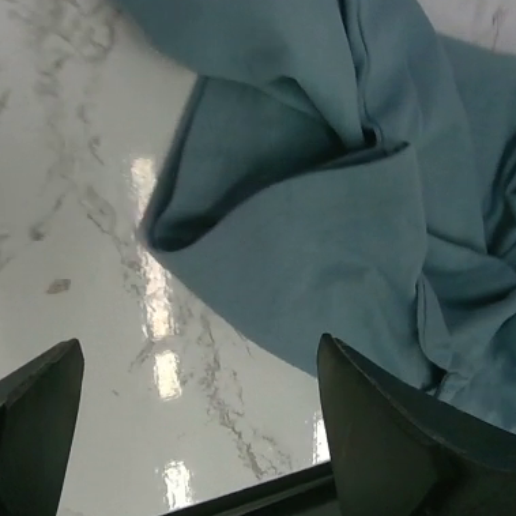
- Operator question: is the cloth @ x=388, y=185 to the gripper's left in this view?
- No.
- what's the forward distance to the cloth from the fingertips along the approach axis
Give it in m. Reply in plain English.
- It's 0.104 metres.
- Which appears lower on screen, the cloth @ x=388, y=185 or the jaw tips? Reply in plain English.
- The jaw tips are lower in the photo.
